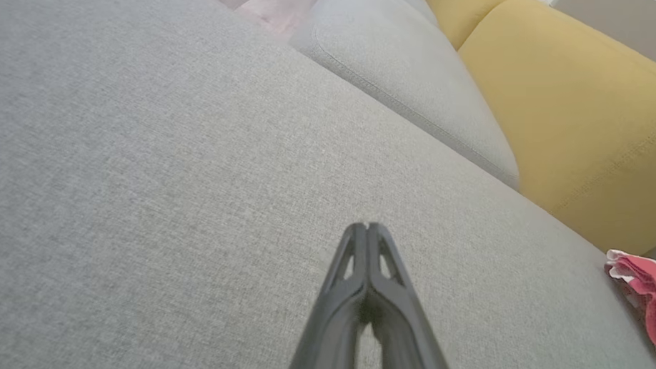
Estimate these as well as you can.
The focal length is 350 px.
The surface at (632, 299) or the surface at (604, 114): which one is nearer the camera?
A: the surface at (632, 299)
B: the surface at (604, 114)
Answer:
A
Could you estimate how far the surface at (327, 85) is from the camera?
A: 15.8 in
B: 30.4 in
Answer:
A
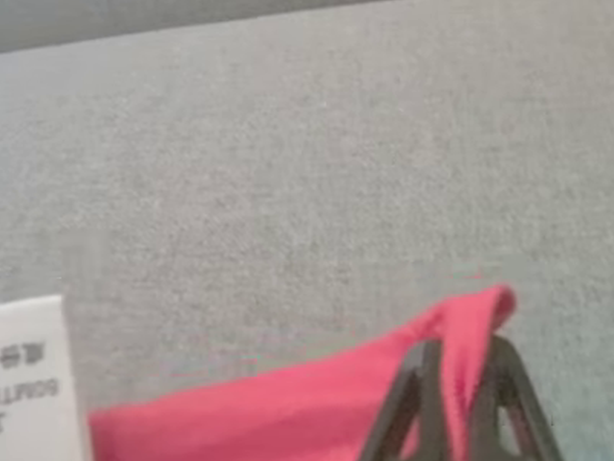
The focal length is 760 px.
The surface at (470, 179) or the surface at (62, 152): which one is nearer the camera?
A: the surface at (470, 179)
B: the surface at (62, 152)
Answer:
A
Could you estimate how far the surface at (273, 248) is from the camera?
A: 5.0 in
B: 3.0 in
C: 8.4 in
D: 14.1 in
Answer:
C
